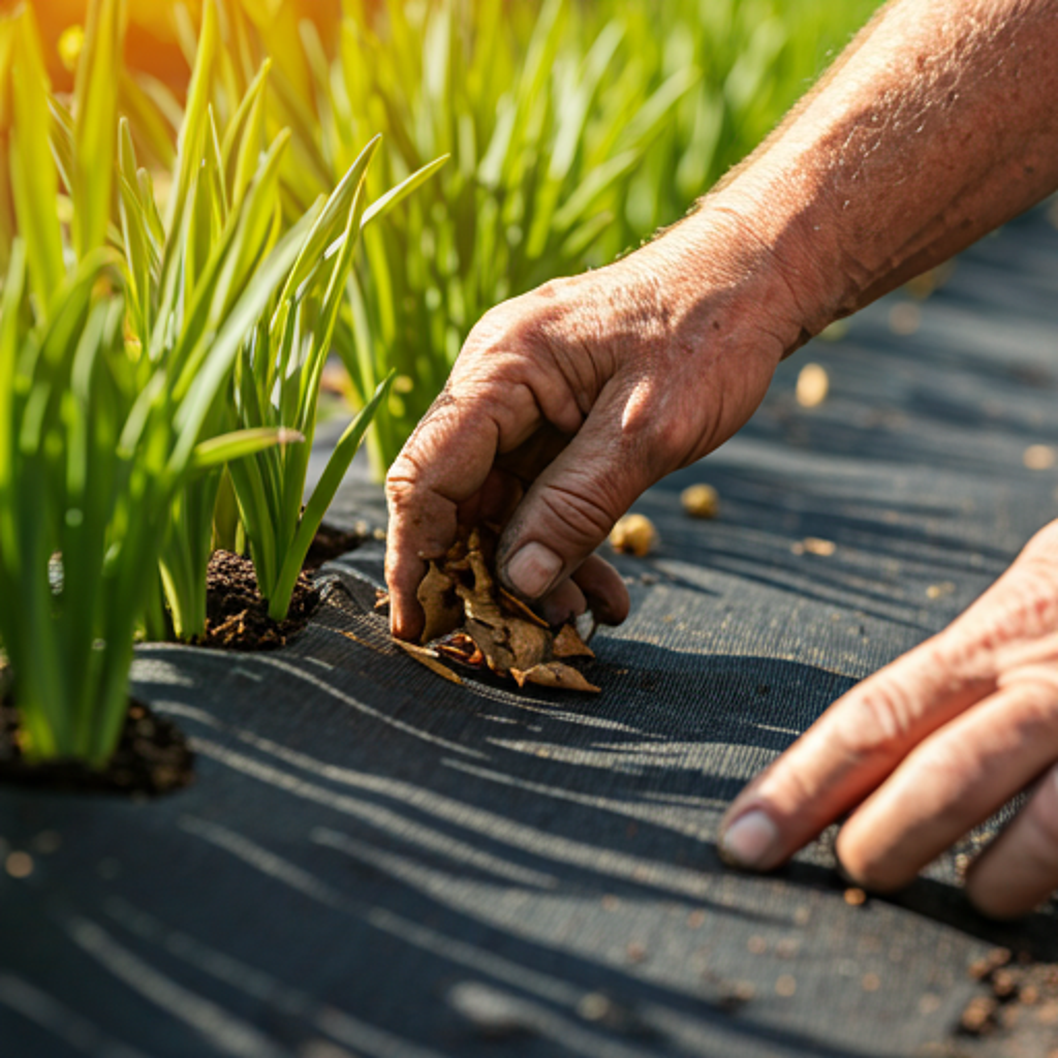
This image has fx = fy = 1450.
When the dried brown leaf at [554, 676] and the spot at [102, 804] are compared by distance to the camera, the closer is the spot at [102, 804].
Of the spot at [792, 678] and the spot at [792, 784], the one in front from the camera's view is the spot at [792, 784].
Along the camera's viewing axis, the spot at [453, 424] is 17.2 inches out.
